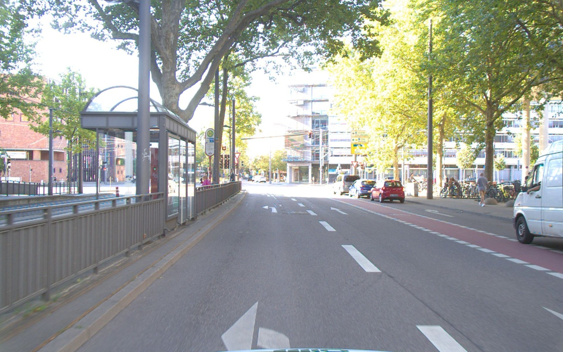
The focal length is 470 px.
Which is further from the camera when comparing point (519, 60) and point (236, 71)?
point (236, 71)

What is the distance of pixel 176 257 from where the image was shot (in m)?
8.35

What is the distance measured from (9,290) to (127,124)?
21.5 feet

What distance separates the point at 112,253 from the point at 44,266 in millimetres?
2072

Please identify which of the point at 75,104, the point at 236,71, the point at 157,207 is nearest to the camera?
the point at 157,207

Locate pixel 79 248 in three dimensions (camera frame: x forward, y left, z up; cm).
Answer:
(570, 248, -86)

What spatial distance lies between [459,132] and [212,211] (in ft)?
127

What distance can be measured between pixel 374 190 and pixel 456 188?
19.8 feet

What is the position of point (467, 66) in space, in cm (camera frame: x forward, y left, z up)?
(2770, -1059, 594)

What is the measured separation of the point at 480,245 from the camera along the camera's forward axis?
37.6 ft

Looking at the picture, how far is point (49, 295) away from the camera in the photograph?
492cm

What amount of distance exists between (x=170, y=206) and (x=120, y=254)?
3.36 m

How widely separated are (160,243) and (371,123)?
1616 inches

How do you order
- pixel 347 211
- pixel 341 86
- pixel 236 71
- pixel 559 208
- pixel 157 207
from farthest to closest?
pixel 341 86 → pixel 236 71 → pixel 347 211 → pixel 559 208 → pixel 157 207

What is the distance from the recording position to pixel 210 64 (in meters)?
16.5

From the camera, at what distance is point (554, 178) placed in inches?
427

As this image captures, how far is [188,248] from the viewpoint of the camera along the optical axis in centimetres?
955

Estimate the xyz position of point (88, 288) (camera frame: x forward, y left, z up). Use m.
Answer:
(5.76, 2.41, -1.33)

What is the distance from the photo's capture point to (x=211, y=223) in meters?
14.4

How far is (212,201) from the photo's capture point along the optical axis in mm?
18612

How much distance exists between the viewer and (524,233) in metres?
12.3

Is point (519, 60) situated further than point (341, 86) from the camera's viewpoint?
No

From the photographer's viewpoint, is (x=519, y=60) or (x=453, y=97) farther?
(x=453, y=97)
